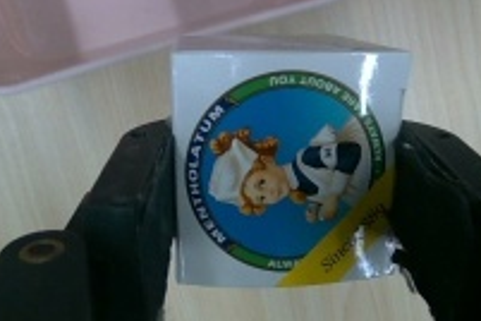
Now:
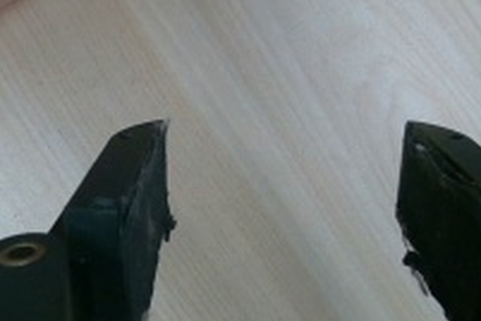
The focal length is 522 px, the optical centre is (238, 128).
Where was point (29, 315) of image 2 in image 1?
on the gripper
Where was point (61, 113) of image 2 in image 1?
[141, 111]
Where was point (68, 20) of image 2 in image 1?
[162, 57]
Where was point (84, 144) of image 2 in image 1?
hidden
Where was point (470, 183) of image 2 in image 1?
on the gripper
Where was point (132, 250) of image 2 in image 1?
on the gripper
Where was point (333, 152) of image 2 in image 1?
hidden
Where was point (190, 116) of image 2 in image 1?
hidden
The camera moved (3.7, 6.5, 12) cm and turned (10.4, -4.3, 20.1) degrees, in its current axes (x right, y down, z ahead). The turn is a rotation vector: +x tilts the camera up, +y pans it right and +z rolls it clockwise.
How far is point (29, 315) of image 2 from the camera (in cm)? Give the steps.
Match in image 1: it moves with the camera, so can't triangulate
Depth by eye: about 5.8 cm
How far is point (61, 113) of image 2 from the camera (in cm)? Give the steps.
Match in image 1: (141, 111)
Lens distortion: small
Corrected for the turn = (141, 111) rotated by (-10.4, 4.3, -20.1) degrees = (196, 232)
Disparity in x = 196 - 61 = 135 px
Pixels from centre = 196 - 238 = -42 px
Depth = (focal length * move right - pixels from centre * move ahead) / disparity = (522 * 3.7 - (-42) * 12) / 135 = (1931.4 - (-504)) / 135 = 2435.4 / 135 = 18.0 cm
